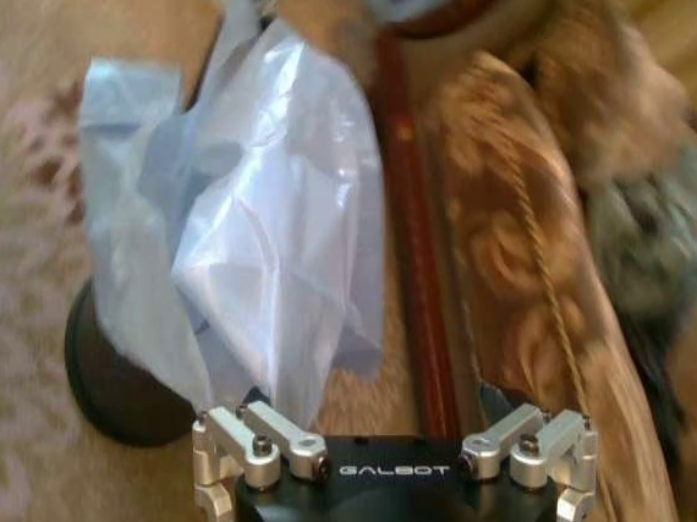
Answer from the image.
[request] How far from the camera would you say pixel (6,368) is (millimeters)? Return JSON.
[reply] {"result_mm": 495}
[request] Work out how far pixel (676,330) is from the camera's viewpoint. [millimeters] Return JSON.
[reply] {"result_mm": 1051}
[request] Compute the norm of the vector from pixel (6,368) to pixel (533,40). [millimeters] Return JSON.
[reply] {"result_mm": 1058}
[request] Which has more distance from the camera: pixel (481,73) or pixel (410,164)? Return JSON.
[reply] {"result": "pixel (410,164)"}
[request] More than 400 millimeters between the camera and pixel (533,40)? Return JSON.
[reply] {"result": true}
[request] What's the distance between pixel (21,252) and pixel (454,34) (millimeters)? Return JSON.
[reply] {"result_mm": 945}
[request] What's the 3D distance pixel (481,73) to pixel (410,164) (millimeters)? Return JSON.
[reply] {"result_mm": 247}
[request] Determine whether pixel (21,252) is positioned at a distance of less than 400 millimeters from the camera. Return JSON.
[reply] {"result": false}
